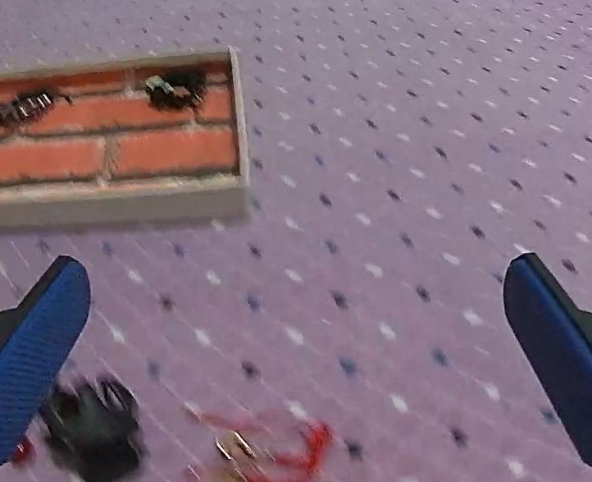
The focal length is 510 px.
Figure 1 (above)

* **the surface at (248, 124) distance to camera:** 0.472 meters.
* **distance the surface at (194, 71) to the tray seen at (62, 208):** 0.242 meters.
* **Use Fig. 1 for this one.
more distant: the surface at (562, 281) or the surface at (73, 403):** The surface at (562, 281).
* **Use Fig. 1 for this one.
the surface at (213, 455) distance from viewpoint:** 0.240 meters.
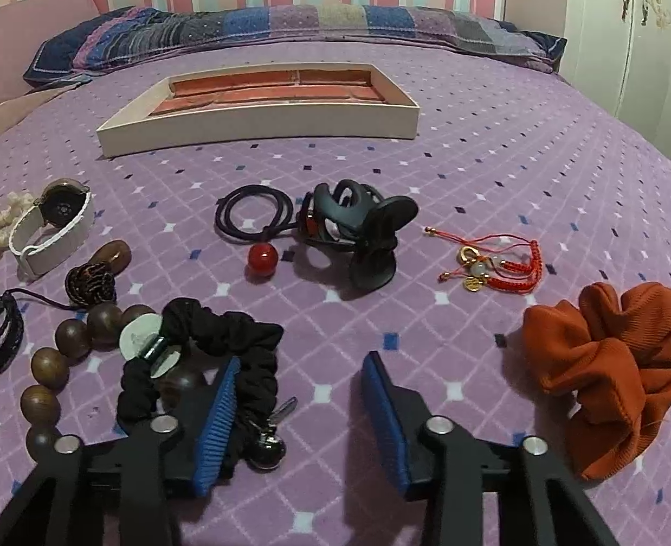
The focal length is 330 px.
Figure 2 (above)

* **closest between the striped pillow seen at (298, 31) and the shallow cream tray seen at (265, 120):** The shallow cream tray.
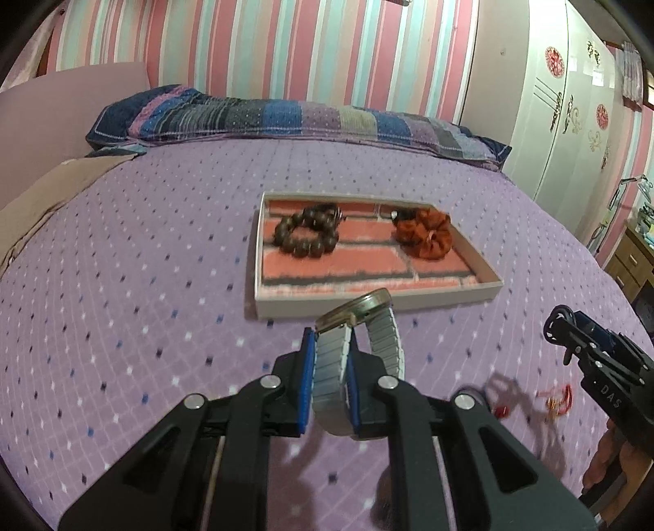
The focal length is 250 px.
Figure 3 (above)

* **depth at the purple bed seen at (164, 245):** 0.322 meters.
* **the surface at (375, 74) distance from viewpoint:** 1.268 meters.
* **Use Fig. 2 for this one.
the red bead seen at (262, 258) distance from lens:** 0.156 meters.
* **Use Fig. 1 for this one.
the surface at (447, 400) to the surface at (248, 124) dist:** 0.318 meters.
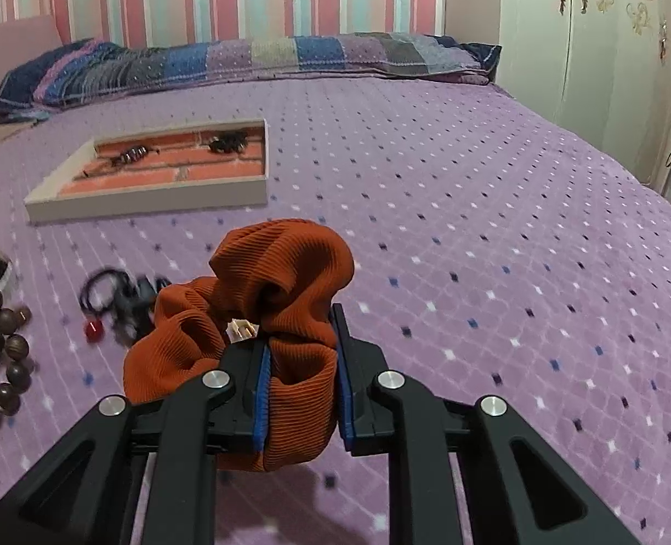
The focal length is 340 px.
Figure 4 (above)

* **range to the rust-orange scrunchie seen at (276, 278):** 0.089 meters.
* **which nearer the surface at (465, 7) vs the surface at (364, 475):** The surface at (364, 475).
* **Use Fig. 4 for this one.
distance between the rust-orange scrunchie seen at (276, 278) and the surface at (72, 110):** 1.411 meters.
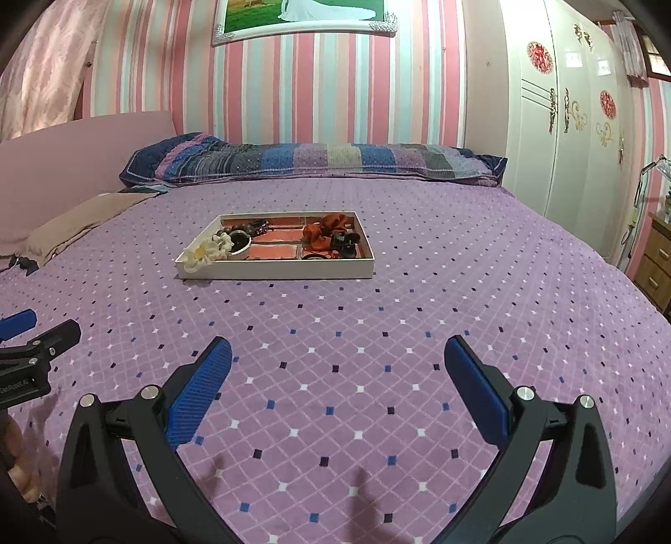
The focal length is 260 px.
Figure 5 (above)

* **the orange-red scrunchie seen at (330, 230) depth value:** 0.506 meters.
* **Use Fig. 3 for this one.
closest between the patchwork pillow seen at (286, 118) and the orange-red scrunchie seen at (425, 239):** The orange-red scrunchie.
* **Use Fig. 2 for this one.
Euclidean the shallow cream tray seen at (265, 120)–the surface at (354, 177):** 0.114 meters.
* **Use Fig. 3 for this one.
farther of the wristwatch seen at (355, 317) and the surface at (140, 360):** The surface at (140, 360).
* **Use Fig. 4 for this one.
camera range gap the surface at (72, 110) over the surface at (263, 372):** 0.813 meters.
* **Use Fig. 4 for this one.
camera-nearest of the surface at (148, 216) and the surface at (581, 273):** The surface at (581, 273).
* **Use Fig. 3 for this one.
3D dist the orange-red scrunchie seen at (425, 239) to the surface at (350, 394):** 0.328 meters.
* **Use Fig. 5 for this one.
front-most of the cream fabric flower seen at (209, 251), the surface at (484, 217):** The cream fabric flower seen at (209, 251).
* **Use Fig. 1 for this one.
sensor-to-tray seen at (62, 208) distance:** 0.345 meters.
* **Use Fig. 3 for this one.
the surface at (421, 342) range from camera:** 0.247 meters.
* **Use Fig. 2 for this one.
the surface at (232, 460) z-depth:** 0.095 meters.
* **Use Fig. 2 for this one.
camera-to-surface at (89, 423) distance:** 0.102 meters.
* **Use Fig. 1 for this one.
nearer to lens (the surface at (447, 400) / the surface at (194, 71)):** The surface at (447, 400).
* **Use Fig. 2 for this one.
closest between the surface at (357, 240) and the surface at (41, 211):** The surface at (357, 240).
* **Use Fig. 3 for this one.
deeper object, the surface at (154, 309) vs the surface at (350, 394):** The surface at (154, 309).
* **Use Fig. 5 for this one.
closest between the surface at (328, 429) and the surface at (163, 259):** The surface at (328, 429).
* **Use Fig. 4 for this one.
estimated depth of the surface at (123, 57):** 1.053 meters.
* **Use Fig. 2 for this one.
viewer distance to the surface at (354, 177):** 0.240 meters.
